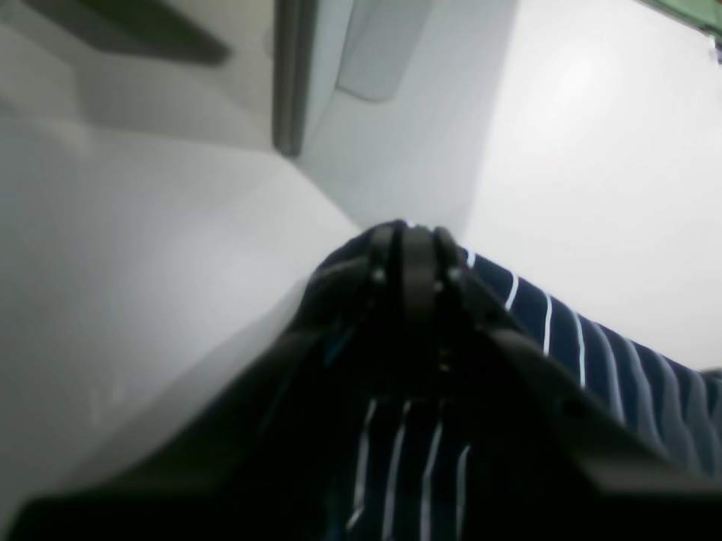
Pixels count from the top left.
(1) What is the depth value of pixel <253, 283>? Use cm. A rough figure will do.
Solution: 32 cm
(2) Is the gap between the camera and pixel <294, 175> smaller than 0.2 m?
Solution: No
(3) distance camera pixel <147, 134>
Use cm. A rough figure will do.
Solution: 35 cm
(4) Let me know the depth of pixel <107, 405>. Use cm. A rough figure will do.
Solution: 27 cm
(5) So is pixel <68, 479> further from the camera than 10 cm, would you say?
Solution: Yes
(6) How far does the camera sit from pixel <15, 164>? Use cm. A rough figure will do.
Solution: 32 cm
